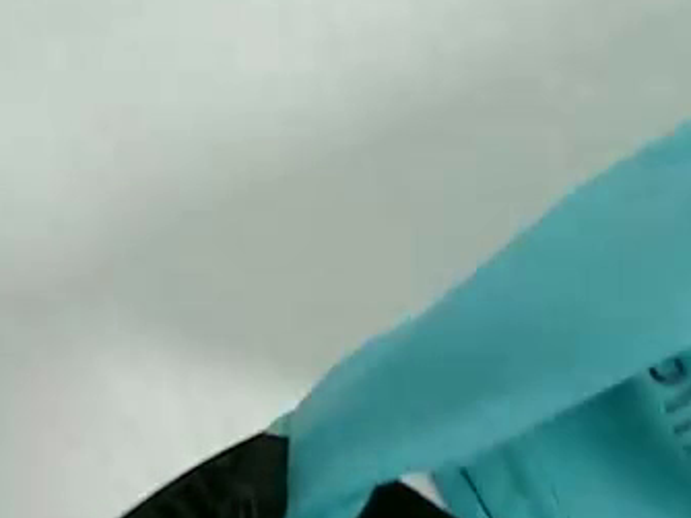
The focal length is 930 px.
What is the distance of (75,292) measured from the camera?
0.248 metres

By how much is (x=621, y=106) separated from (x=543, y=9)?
29 mm

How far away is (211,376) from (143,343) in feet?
0.067

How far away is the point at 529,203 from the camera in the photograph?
0.225 metres

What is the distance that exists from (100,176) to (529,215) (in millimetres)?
110

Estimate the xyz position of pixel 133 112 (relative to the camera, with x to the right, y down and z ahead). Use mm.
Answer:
(-54, -37, 242)

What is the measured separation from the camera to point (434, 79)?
228 mm

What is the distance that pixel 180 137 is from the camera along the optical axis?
24.0 cm

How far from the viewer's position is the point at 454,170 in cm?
22.8

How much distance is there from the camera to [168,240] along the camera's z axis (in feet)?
0.794

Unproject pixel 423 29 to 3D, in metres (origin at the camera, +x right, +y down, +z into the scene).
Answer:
(0.019, -0.054, 0.228)

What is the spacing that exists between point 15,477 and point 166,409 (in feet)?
0.162

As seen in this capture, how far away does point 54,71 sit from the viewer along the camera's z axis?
24.5 centimetres

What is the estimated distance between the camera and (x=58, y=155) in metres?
0.246

